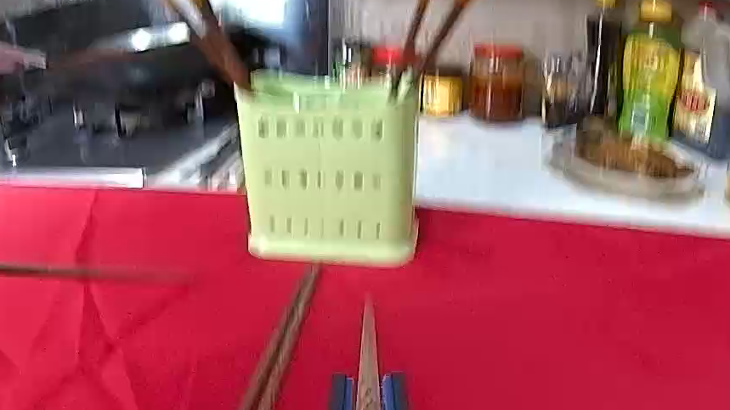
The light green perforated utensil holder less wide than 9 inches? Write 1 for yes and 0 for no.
1
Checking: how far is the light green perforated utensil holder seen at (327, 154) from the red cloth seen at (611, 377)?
10.0 inches
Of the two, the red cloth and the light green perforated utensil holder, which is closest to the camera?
the red cloth
